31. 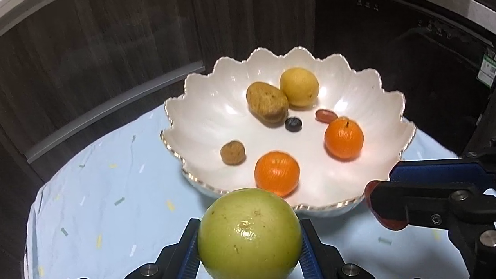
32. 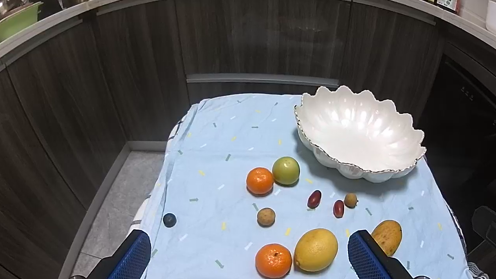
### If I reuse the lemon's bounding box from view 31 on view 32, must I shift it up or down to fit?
down

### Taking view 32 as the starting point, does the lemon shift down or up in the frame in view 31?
up

